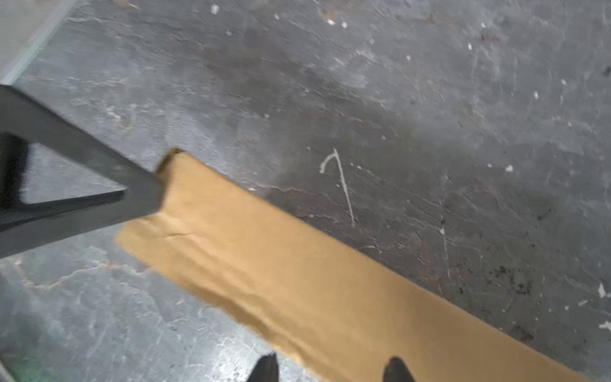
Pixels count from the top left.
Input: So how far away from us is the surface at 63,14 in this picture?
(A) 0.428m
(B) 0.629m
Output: A
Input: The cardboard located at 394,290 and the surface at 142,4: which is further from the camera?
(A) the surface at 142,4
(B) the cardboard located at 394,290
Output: A
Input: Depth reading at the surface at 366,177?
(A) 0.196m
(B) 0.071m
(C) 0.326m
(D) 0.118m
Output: C
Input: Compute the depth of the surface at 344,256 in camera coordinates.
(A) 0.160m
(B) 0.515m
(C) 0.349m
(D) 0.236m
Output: A
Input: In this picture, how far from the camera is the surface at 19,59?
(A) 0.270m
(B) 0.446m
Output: B
